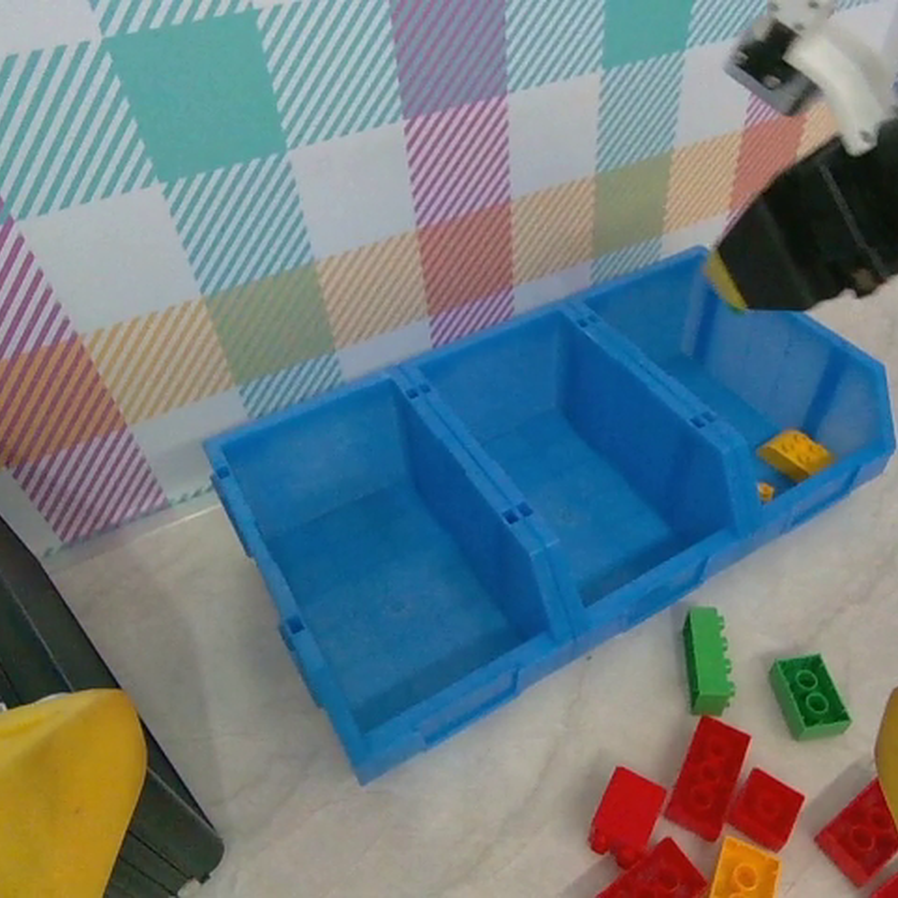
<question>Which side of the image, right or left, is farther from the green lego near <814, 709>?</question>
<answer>Left</answer>
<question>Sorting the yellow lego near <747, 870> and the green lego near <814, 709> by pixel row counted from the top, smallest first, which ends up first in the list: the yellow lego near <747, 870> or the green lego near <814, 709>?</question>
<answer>The green lego</answer>
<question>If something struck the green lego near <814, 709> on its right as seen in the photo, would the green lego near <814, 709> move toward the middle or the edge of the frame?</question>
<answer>The middle</answer>
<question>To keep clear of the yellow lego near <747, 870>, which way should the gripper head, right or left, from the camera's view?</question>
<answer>Left</answer>
